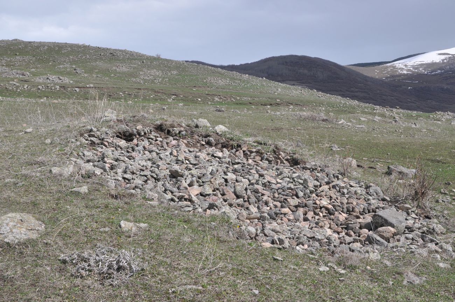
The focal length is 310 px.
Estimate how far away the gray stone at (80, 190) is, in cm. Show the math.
Edges: (70, 190), (87, 187)
Real span: about 26.0 cm
Apparent span = sqrt((87 - 70)^2 + (190 - 187)^2) = 17 px
Distance = focal length * real span / apparent span = 310 * 26.0 / 17 = 474.1 cm
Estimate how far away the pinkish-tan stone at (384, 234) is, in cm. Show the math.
Edges: (377, 228), (391, 237)
Real span: about 25.8 cm
Apparent span = sqrt((391 - 377)^2 + (237 - 228)^2) = 17 px
Distance = focal length * real span / apparent span = 310 * 25.8 / 17 = 470.5 cm
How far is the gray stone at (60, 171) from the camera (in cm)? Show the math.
Edges: (50, 172), (74, 168)
Real span: about 39.8 cm
Apparent span = sqrt((74 - 50)^2 + (172 - 168)^2) = 24 px
Distance = focal length * real span / apparent span = 310 * 39.8 / 24 = 514.1 cm
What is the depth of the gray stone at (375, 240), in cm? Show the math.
Edges: (365, 238), (387, 243)
Real span: about 34.0 cm
Apparent span = sqrt((387 - 365)^2 + (243 - 238)^2) = 23 px
Distance = focal length * real span / apparent span = 310 * 34.0 / 23 = 458.3 cm
